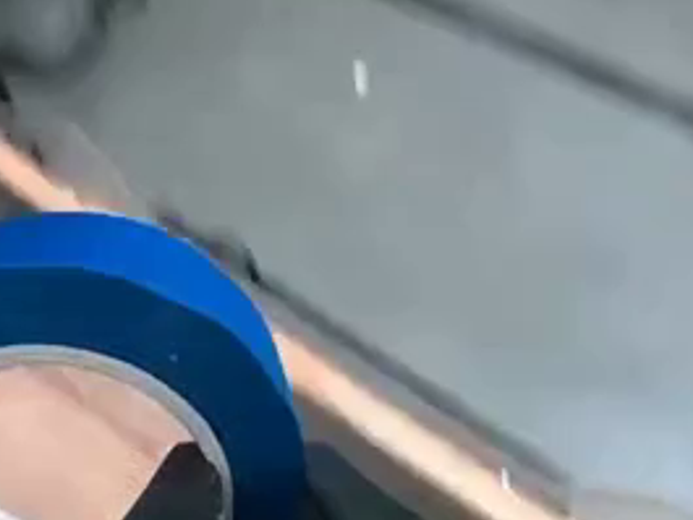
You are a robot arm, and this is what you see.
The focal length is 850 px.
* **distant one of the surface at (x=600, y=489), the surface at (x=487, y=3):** surface at (x=487, y=3)
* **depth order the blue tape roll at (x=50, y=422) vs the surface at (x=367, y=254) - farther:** surface at (x=367, y=254)
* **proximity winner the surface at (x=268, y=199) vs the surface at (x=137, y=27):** surface at (x=268, y=199)
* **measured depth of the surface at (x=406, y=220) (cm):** 135
